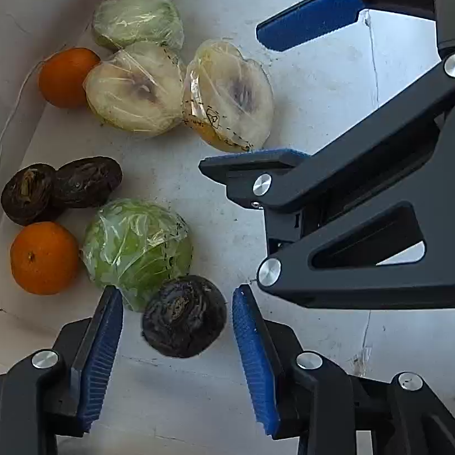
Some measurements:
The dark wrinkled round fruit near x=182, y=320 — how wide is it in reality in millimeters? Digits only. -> 30
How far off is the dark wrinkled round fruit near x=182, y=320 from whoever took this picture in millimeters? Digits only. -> 107
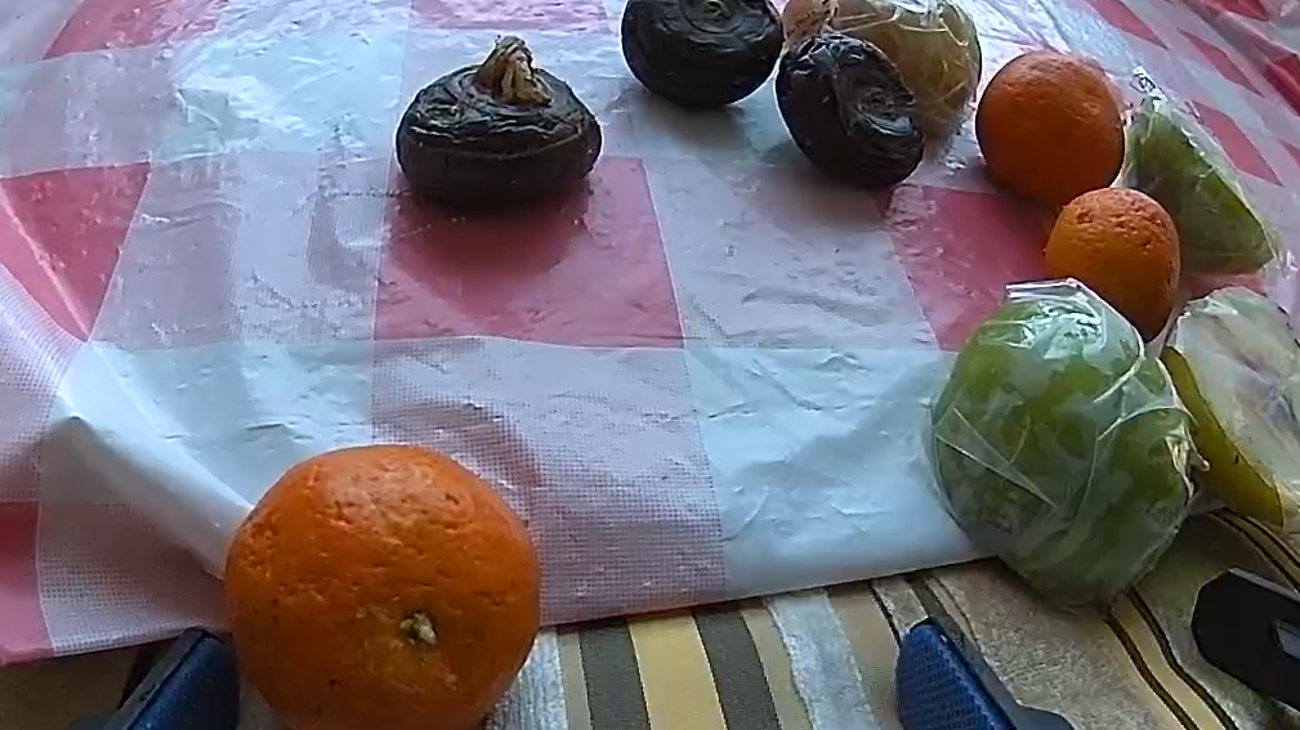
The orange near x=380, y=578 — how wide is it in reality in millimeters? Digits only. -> 38
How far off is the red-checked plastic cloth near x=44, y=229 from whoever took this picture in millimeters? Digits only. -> 145
